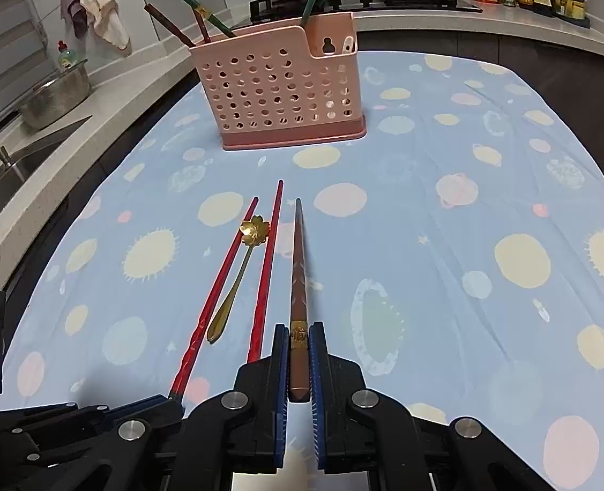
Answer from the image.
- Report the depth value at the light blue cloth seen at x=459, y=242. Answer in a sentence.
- It's about 0.247 m away.
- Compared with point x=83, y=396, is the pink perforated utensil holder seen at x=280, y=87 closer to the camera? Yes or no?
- no
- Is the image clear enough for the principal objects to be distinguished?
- Yes, the principal objects are clear enough to be distinguished.
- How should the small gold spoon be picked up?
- Gently, by its slender handle.
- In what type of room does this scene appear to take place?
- A kitchen.
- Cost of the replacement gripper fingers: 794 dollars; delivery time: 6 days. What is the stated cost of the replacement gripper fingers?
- The stated cost of the replacement gripper fingers is 794 dollars.
